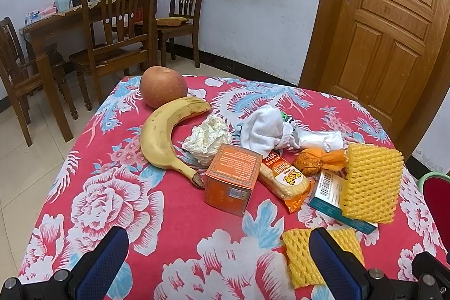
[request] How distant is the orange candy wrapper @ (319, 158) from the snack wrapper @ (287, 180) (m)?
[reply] It's about 0.063 m.
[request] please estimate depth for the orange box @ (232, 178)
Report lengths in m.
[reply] It's roughly 0.188 m from the lens.
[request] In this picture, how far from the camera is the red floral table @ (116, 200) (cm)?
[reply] 21.0 cm from the camera.
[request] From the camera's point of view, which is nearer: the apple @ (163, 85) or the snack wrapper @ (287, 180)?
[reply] The snack wrapper is closer.
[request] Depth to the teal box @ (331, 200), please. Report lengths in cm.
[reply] Depth: 21.2 cm.
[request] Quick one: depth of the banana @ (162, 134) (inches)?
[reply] That's 9.6 in.
